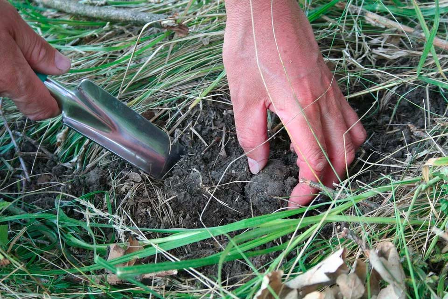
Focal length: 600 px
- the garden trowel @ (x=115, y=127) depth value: 21 inches.
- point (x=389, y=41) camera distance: 24 inches.
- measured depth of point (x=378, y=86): 22 inches.
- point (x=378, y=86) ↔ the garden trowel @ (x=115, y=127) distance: 10 inches.
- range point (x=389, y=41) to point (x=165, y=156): 10 inches.
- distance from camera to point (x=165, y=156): 21 inches.
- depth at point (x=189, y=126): 22 inches.
